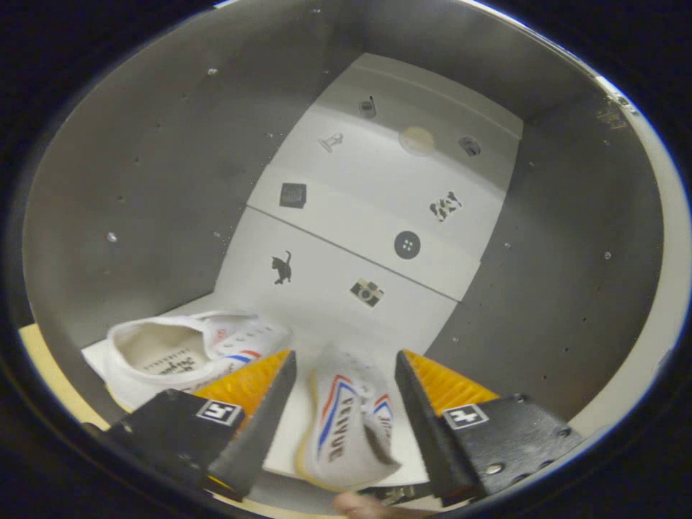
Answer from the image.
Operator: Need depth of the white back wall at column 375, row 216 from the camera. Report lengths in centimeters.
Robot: 30.5 cm.
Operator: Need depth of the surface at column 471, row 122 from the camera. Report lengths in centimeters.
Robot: 28.8 cm.
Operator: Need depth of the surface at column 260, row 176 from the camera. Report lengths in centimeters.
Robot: 29.5 cm.
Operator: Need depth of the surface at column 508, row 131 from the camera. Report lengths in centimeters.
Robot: 28.5 cm.
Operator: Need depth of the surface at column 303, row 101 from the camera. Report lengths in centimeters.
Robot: 25.6 cm.
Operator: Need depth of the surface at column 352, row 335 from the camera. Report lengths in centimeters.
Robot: 31.8 cm.
